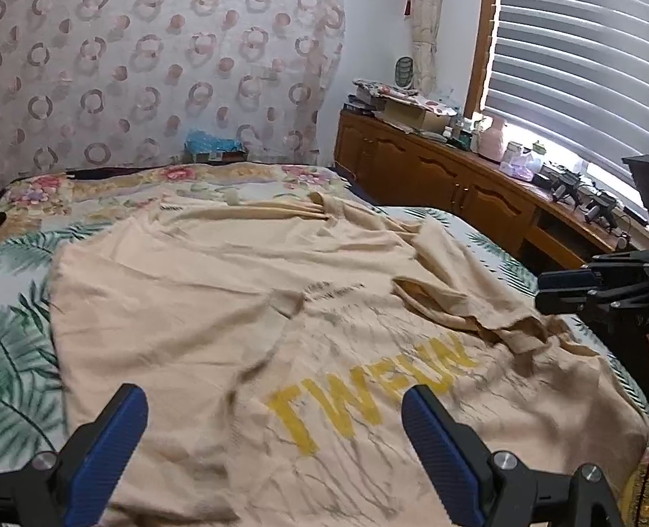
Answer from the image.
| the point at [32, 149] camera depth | 1.36 m |
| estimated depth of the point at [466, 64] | 1.74 m |
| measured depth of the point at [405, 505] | 0.15 m |
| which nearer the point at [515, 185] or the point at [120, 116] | the point at [515, 185] |
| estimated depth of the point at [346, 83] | 2.15 m |
